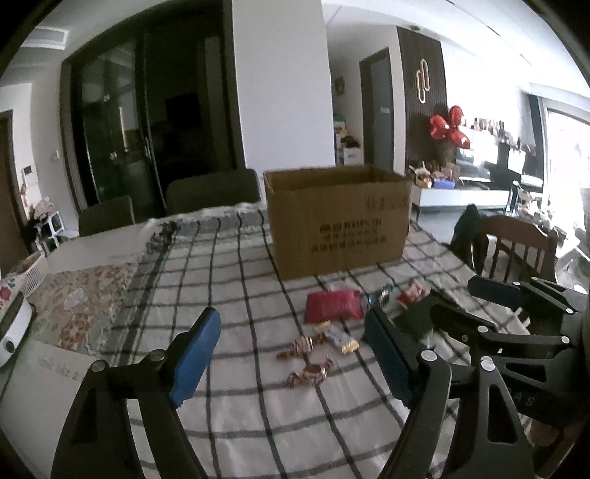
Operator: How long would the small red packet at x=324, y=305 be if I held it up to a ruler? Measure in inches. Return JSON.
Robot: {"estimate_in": 3.0}
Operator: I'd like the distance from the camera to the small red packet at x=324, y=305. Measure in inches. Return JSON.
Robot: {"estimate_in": 11.6}
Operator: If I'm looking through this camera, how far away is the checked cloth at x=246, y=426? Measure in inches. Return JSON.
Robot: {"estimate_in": 6.7}
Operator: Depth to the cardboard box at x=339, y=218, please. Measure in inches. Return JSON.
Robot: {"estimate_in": 12.8}
